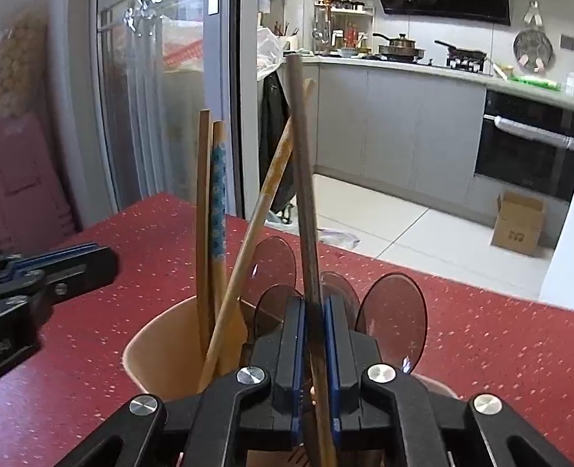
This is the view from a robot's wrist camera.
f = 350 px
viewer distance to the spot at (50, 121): 1.2m
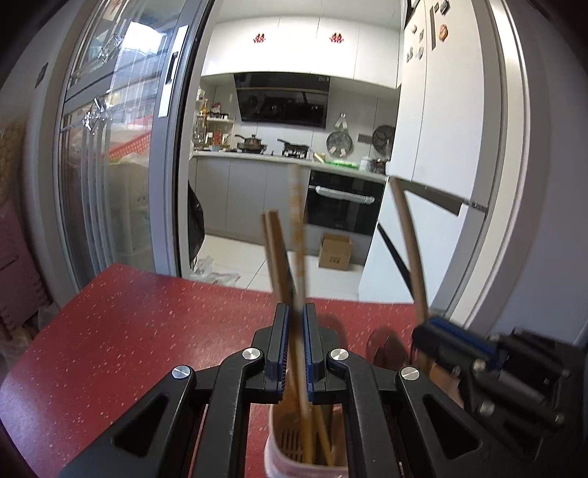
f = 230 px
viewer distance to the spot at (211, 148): 1.9m
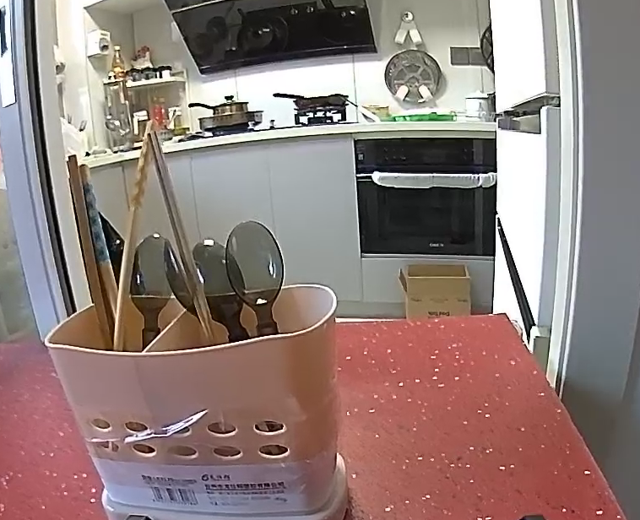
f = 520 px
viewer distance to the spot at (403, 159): 1.9m
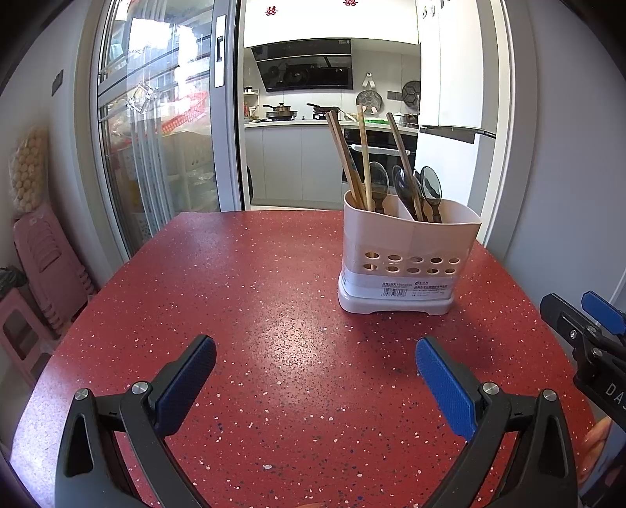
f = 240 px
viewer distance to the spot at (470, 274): 0.4m
